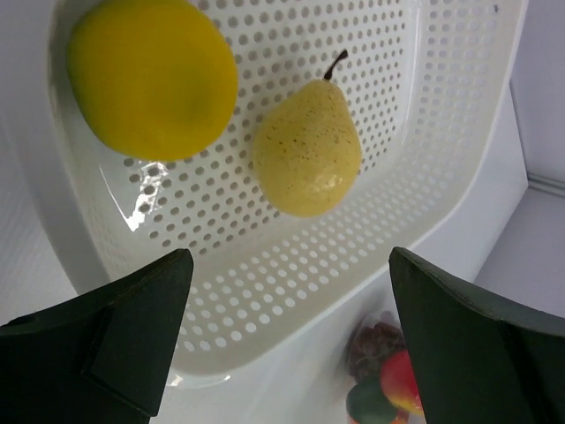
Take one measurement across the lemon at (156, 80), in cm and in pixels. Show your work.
Actual size ≈ 7.2 cm
Edges: (70, 80), (237, 80)
Size in pixels = 237 - 70 = 167 px
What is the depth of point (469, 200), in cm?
60.5
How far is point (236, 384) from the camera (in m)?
0.362
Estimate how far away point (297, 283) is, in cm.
26.7
